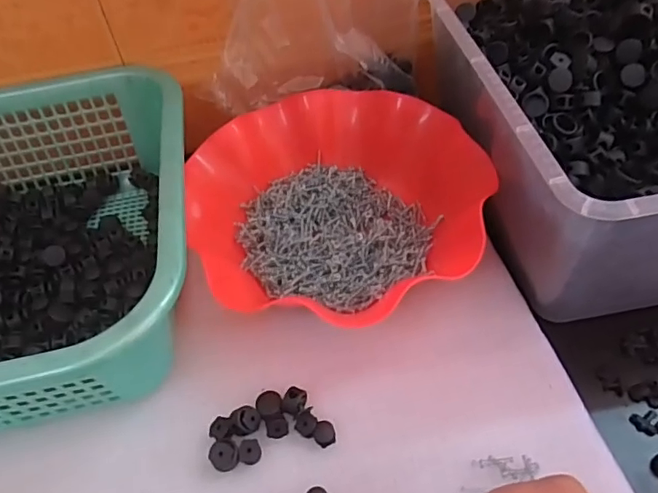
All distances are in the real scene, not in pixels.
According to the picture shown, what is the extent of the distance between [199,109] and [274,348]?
0.826 ft

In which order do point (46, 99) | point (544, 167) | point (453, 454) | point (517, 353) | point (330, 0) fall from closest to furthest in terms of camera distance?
point (544, 167) < point (453, 454) < point (517, 353) < point (330, 0) < point (46, 99)

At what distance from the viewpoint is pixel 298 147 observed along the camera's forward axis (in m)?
0.462

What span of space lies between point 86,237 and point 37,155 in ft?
0.360

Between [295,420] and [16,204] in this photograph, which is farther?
[16,204]

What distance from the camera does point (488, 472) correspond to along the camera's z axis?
302mm

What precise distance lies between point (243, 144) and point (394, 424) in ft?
0.829

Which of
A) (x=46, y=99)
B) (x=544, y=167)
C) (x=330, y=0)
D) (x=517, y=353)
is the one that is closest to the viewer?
(x=544, y=167)

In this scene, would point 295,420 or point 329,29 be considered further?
point 329,29

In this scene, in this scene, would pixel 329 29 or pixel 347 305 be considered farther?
pixel 329 29

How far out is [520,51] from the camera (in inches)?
15.04

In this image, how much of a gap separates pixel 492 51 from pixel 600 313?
0.654 ft

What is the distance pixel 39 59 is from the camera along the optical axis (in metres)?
0.443

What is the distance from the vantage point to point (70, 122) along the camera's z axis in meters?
0.467

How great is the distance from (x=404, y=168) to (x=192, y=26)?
0.215 meters

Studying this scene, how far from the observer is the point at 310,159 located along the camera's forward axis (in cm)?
46.7

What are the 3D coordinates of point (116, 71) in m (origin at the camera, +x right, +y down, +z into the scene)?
(-0.179, -0.148, 0.449)

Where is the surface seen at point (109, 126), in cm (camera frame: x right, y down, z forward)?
(-19.6, -10.7, 47.6)

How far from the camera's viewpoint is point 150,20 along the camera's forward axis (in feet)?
1.458

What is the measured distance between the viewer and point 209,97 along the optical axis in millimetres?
489

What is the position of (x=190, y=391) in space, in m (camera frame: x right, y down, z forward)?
(-0.092, 0.096, 0.352)

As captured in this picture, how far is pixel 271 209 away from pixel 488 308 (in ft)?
0.599

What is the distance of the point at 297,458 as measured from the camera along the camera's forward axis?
1.045ft
